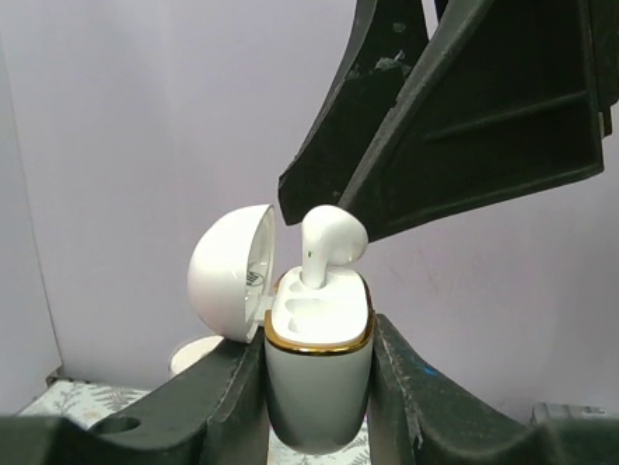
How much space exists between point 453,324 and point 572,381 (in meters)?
0.181

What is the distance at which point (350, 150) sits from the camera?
20.5cm

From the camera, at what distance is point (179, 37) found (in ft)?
2.310

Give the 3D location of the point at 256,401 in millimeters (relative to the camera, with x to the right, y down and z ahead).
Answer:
(-10, 33, 105)

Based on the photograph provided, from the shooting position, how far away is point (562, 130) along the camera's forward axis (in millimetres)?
164

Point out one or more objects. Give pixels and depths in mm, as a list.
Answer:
- white charging case (318, 377): 105 mm

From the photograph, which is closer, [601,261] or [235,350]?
[235,350]

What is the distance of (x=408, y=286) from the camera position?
73.6cm

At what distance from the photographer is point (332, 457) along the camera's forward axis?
674 mm

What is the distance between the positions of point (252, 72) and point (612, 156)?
1.461 feet

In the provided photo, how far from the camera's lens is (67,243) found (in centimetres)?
83.7

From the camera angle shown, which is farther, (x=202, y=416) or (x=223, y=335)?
(x=223, y=335)

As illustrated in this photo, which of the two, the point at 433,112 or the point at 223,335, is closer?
the point at 223,335

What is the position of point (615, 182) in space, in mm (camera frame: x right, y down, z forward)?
(364, -59, 643)

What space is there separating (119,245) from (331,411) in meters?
0.764

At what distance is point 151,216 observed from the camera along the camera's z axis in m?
0.791

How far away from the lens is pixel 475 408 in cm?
8.0

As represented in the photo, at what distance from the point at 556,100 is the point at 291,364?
4.47 inches
